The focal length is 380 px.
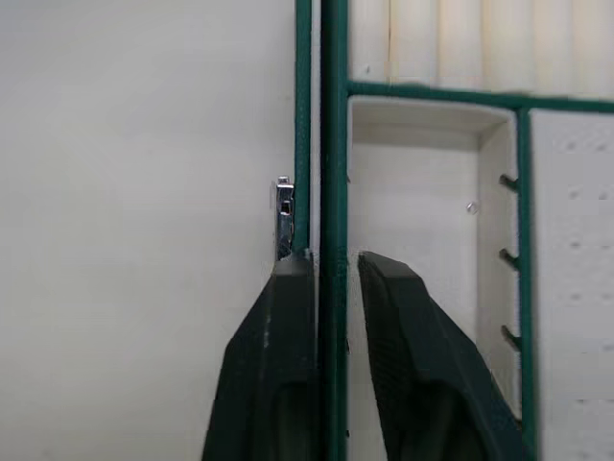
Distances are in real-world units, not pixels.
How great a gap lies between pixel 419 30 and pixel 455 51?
0.039 ft

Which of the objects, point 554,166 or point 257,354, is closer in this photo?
point 257,354

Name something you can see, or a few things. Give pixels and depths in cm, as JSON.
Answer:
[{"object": "clasp", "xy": [285, 214], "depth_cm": 10.3}]

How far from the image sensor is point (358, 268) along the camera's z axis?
0.097 metres

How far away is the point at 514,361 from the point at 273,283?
0.076 meters

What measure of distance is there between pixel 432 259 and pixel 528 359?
1.47 inches

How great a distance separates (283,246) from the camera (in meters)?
0.102

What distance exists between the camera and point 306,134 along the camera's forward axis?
0.328 feet

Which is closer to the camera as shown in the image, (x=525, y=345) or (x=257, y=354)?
(x=257, y=354)

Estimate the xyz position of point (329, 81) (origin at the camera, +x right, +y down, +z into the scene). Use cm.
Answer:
(0.6, -3.9, 9.9)

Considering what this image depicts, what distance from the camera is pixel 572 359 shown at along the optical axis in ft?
0.338

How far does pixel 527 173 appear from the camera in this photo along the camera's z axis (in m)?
0.104

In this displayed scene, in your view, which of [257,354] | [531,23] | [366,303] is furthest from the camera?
[531,23]

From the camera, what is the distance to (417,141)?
0.118 metres

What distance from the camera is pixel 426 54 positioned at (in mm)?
104

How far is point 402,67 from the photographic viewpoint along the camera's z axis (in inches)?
4.04

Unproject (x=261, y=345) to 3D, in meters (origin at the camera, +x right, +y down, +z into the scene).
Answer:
(-0.008, 0.020, 0.064)
